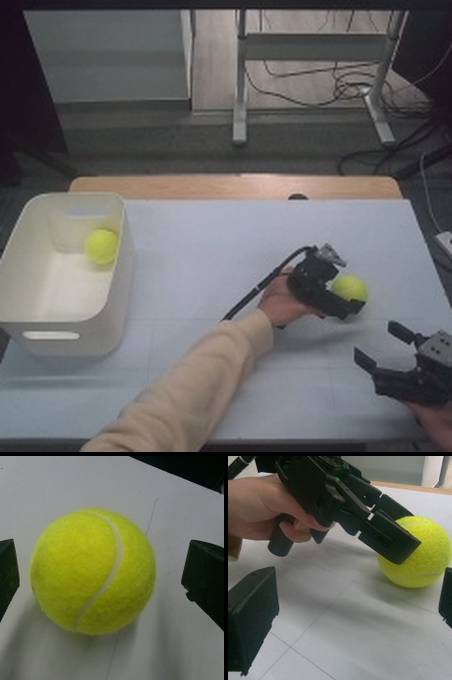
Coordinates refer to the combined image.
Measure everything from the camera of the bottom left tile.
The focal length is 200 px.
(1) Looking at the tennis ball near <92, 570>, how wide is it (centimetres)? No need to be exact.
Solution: approximately 6 cm
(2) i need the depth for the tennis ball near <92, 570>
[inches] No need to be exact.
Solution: approximately 3 in
